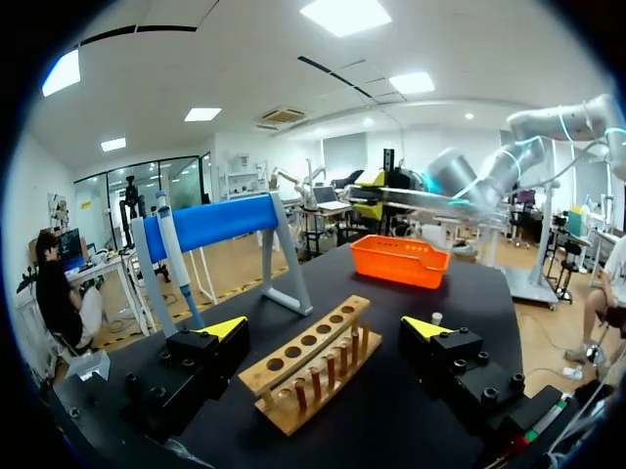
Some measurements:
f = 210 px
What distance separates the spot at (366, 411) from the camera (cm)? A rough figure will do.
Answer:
Approximately 21 cm.
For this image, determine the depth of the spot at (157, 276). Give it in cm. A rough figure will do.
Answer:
The depth is 247 cm.
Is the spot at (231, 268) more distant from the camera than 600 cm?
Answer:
No
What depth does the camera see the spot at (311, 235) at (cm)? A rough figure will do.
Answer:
It's roughly 285 cm from the lens.
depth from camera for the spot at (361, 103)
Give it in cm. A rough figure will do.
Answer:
I'd say 324 cm.
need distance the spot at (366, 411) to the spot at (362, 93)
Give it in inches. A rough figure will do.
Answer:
approx 150 in
